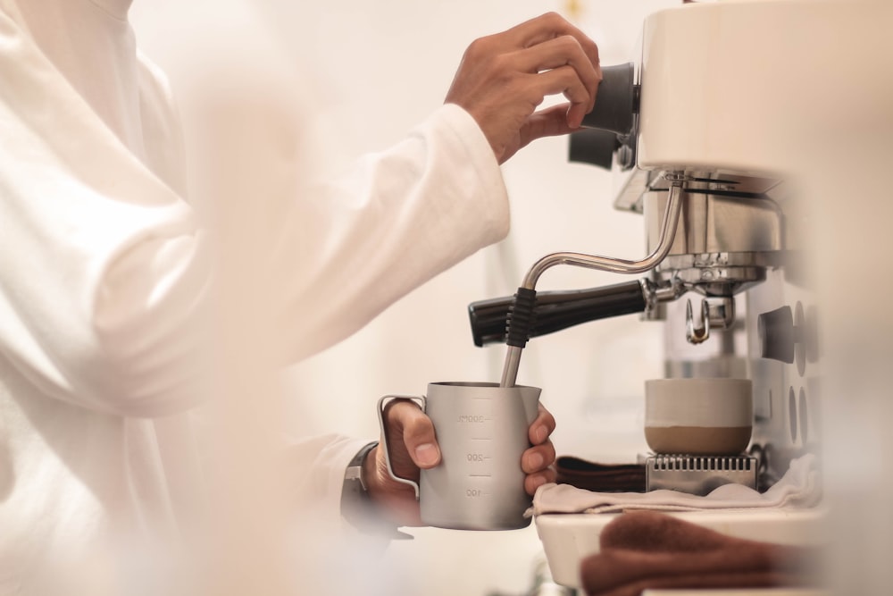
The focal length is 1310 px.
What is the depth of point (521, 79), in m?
0.894
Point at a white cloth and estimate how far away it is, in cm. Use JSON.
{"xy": [663, 499], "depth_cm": 81.6}
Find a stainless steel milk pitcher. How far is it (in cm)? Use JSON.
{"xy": [473, 454], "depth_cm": 88.8}
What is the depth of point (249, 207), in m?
0.521
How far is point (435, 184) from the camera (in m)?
0.842
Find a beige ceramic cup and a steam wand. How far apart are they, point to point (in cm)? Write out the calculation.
Beige ceramic cup: pixel (698, 415), depth ~ 95.6 cm
Steam wand: pixel (587, 261), depth ~ 88.3 cm
Difference across the image ~ 14.2 cm
Depth difference = 95.6 - 88.3 = 7.3 cm
Total distance = sqrt(difference across the image**2 + depth difference**2) = sqrt(14.2**2 + 7.3**2) = 16.0 cm
